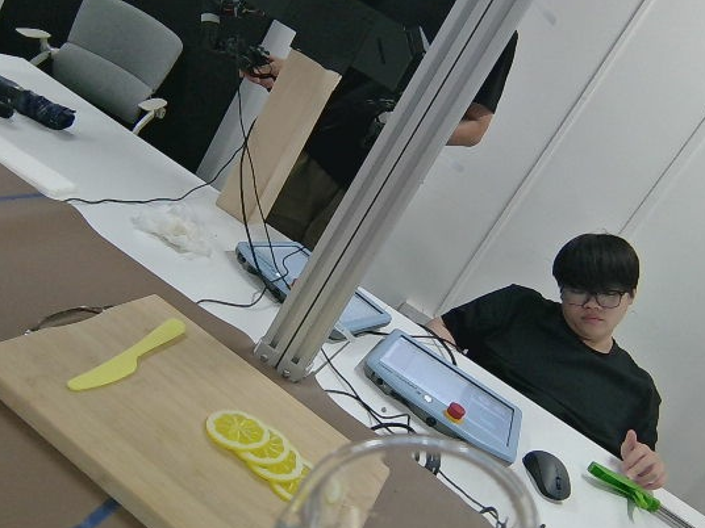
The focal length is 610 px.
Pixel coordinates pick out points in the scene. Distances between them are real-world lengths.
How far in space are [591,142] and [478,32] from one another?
1.959m

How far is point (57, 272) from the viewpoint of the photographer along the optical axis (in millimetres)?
675

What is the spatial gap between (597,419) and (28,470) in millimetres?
1308

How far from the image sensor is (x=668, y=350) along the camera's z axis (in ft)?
7.946

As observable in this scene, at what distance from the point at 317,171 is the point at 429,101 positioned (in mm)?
1105

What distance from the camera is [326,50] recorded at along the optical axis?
1275 mm

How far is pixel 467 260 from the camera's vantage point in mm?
2572

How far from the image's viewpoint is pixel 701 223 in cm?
229.9

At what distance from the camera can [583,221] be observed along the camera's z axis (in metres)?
2.412

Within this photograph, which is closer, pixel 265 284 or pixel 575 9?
pixel 265 284

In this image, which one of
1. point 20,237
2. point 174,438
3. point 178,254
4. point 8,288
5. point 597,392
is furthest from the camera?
point 597,392

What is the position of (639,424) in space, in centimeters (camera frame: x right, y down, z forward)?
(69.8, 39.1, 147.6)

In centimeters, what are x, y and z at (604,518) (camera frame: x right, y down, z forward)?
(43.7, 44.2, 105.6)

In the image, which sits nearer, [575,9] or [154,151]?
[154,151]

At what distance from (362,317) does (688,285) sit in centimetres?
173.3

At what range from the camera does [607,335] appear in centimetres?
152.9

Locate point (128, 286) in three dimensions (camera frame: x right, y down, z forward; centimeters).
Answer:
(-26.5, 2.7, 72.1)

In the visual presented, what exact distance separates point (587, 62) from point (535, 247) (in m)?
0.739

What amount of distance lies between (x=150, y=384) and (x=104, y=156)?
0.902 m

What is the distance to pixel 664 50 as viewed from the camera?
2228 millimetres

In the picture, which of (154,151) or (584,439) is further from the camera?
(154,151)

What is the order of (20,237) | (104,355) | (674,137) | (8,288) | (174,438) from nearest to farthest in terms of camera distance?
1. (174,438)
2. (104,355)
3. (8,288)
4. (20,237)
5. (674,137)

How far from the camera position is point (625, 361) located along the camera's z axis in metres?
1.557
